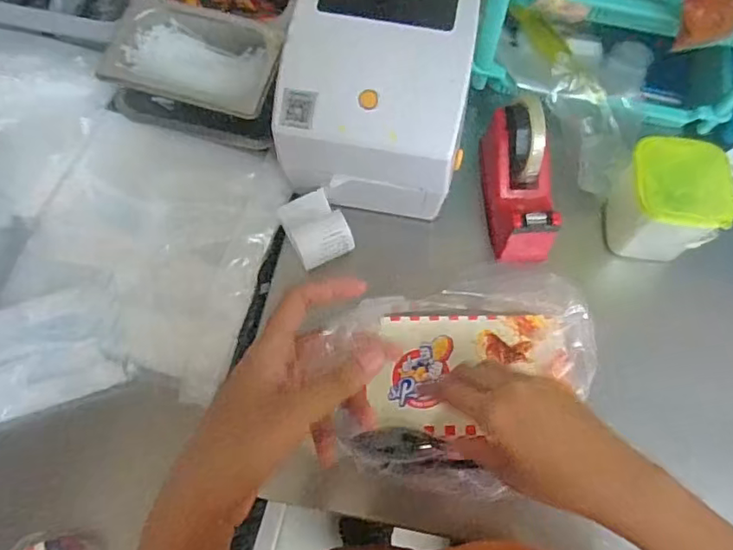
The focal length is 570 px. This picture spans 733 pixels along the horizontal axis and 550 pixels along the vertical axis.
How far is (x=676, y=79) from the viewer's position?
663 millimetres

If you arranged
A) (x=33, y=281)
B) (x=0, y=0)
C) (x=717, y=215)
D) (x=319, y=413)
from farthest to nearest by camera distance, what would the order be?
(x=0, y=0), (x=33, y=281), (x=717, y=215), (x=319, y=413)

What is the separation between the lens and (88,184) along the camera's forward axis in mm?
629

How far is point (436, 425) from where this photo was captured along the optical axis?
0.453m

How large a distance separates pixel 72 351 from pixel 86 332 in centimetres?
2.2

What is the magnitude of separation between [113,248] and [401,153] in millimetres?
321

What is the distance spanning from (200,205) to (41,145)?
177 mm

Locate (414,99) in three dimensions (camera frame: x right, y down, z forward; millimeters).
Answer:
(43, -158, 508)

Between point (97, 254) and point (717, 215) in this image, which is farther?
point (97, 254)

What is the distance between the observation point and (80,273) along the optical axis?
1.939ft

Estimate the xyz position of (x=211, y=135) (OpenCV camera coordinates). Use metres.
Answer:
(-0.172, -0.155, 0.645)

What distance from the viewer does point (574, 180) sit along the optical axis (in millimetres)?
632

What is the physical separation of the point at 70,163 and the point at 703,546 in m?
0.658

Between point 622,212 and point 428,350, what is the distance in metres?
0.305

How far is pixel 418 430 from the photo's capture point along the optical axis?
452 millimetres

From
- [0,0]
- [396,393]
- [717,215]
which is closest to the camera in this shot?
[396,393]

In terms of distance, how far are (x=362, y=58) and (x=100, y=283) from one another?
34.0 cm

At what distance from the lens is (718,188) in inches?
20.70

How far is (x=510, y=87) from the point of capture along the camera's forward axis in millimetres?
641

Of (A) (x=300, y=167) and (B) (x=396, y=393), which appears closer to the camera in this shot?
(B) (x=396, y=393)

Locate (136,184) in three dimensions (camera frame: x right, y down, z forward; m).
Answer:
(-0.248, -0.097, 0.632)

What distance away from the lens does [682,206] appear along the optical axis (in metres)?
0.524
